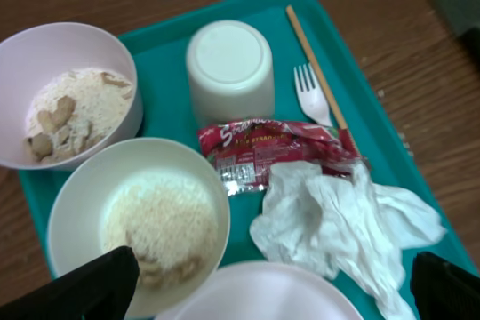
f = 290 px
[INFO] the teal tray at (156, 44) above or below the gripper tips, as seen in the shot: above
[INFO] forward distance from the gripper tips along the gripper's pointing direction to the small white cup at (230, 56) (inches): 5.2
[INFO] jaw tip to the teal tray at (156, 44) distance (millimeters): 261
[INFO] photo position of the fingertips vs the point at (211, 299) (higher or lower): higher
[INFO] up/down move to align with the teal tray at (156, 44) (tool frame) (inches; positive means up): 2.0
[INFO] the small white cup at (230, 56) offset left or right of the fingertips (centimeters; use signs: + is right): -3.0
